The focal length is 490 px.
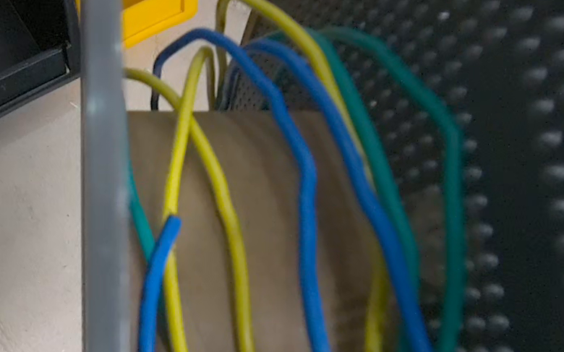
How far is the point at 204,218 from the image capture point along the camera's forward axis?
9.5cm

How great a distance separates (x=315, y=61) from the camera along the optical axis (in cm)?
11.2

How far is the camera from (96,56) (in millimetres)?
45

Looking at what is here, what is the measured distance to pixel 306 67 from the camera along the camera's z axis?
0.366 feet

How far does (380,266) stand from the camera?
101 millimetres

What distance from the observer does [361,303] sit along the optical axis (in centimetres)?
10.1

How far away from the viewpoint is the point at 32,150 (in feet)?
1.135

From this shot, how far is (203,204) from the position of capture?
0.096 meters
